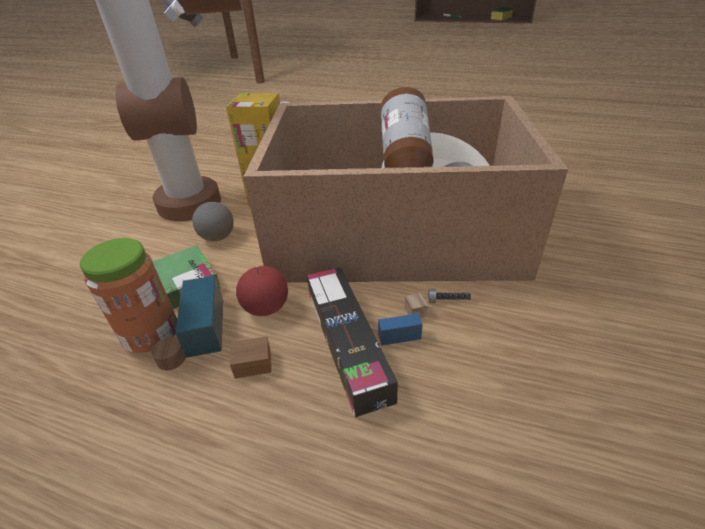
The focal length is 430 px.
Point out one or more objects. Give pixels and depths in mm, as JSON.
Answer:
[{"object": "bolt", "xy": [447, 295], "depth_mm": 564}, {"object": "bottle", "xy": [405, 130], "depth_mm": 585}, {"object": "cylinder", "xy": [168, 353], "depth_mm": 497}, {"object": "box", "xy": [181, 271], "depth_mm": 602}]

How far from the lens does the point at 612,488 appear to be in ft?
1.249

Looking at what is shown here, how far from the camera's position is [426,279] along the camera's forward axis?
0.605 meters

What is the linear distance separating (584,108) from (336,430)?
106.5cm

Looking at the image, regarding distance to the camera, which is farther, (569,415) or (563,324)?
(563,324)

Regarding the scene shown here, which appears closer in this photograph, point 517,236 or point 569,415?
point 569,415

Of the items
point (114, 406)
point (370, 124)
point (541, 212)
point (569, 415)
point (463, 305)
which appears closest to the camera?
point (569, 415)

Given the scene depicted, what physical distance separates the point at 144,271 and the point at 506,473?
1.389 feet

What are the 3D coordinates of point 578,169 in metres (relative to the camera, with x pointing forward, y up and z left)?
(0.844, 0.187, -0.447)

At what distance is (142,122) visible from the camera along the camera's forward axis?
65.5 cm

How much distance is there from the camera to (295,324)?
21.75 inches

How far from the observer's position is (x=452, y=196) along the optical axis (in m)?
0.519

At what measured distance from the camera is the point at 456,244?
564 millimetres

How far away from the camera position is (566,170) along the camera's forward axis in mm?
493

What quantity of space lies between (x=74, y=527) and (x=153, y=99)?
0.555 meters

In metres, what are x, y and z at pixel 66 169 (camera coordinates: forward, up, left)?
(0.947, 0.210, 0.634)

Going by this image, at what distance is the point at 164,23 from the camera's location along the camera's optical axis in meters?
2.362

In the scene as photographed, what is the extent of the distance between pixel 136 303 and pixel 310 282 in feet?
0.670
